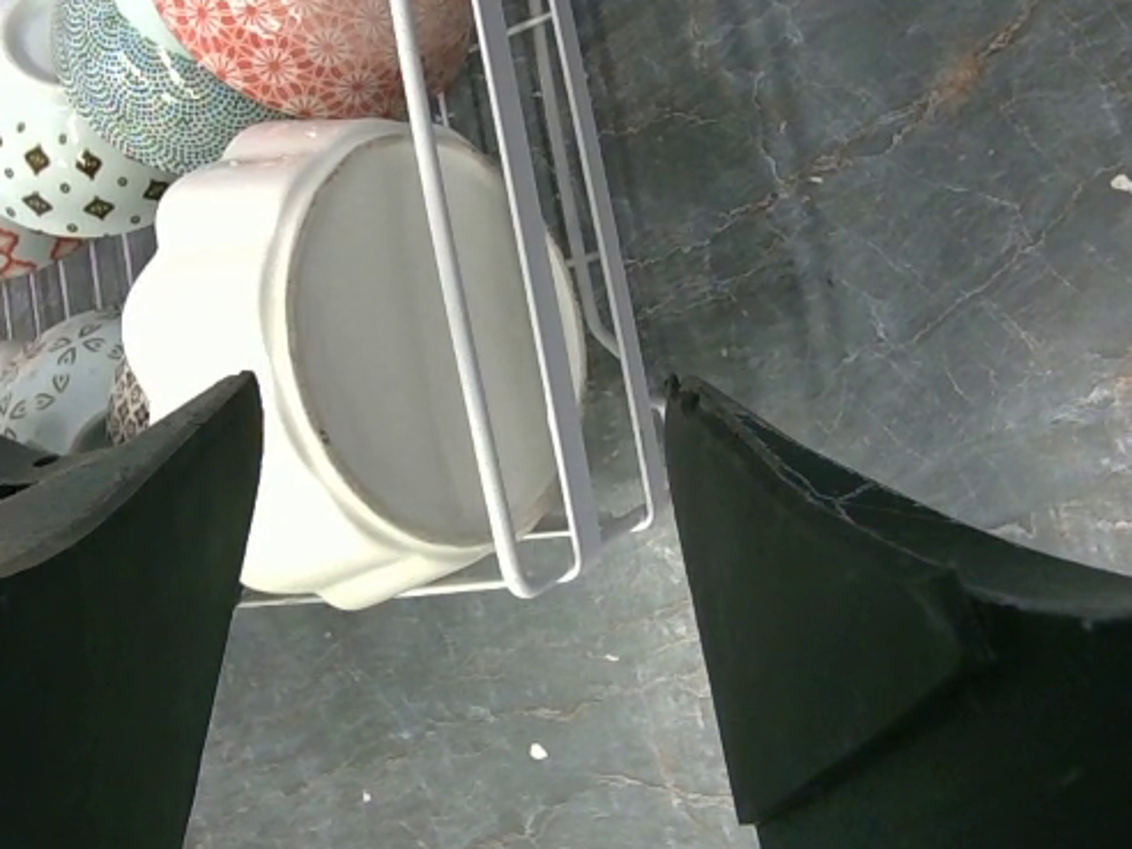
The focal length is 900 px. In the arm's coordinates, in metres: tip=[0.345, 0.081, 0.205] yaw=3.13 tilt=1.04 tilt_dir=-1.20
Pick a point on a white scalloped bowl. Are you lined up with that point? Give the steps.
White scalloped bowl: at (316, 295)
Going straight down, the gripper lands at: (764, 371)
Gap right in the picture ≈ -0.063 m
Gap up in the picture ≈ 0.021 m
Picture right, in the arm's axes = (cos(yaw), sin(yaw)) = (cos(3.13), sin(3.13)) = (-1.000, 0.012)
Picture up, in the arm's axes = (-sin(yaw), cos(yaw)) = (-0.012, -1.000)
Move = gap right * picture right + gap up * picture up = -0.063 * (-1.000, 0.012) + 0.021 * (-0.012, -1.000) = (0.063, -0.022) m
Target = tip + move = (0.345, 0.081) + (0.063, -0.022) = (0.408, 0.059) m
Length of the move = sqrt(0.063^2 + (-0.022)^2) = 0.067 m
Lined up (within 0.02 m)? 0.067 >= 0.02, so no
